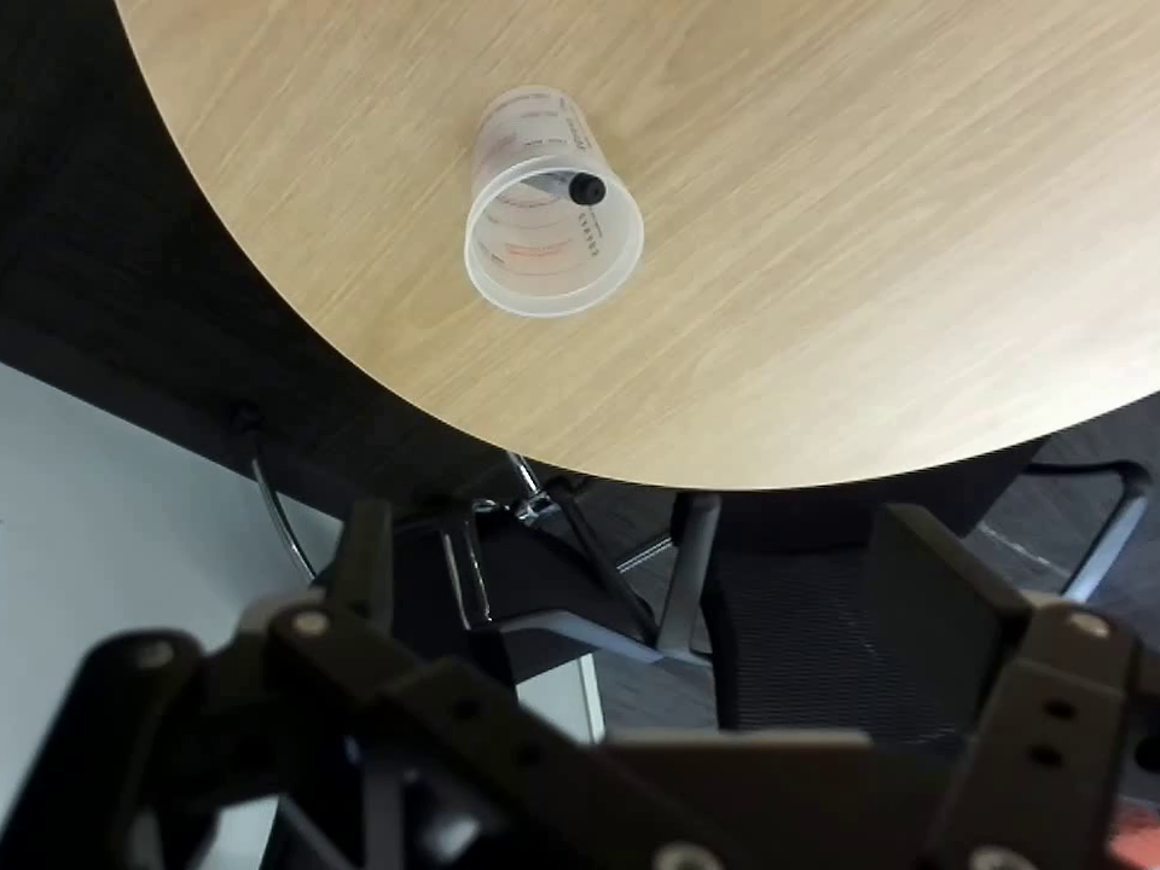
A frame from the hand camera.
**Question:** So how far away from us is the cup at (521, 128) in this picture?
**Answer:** 461 mm

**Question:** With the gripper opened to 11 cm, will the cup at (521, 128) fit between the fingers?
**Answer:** Yes

